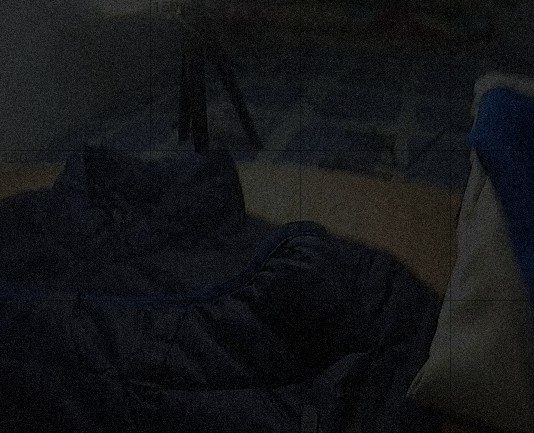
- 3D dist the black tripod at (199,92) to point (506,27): 1146mm
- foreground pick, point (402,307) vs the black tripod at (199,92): point (402,307)
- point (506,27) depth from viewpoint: 1077mm
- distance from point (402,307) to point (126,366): 155mm
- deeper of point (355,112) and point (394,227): point (355,112)
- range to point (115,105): 718mm
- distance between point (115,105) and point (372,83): 459mm
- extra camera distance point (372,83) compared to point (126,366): 449mm
